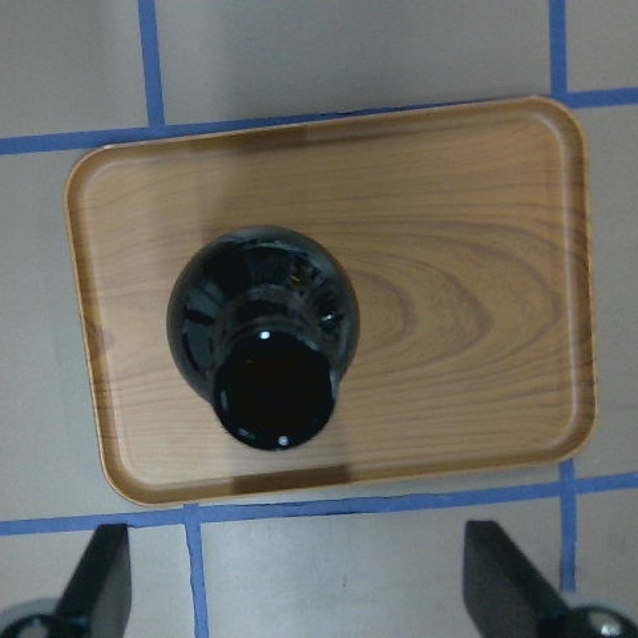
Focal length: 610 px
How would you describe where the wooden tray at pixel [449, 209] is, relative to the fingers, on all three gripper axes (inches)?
Right 4.4 inches, up 4.0 inches, forward 8.9 inches

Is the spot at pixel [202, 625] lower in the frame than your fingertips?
Yes

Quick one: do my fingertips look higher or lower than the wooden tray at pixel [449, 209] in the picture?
Lower

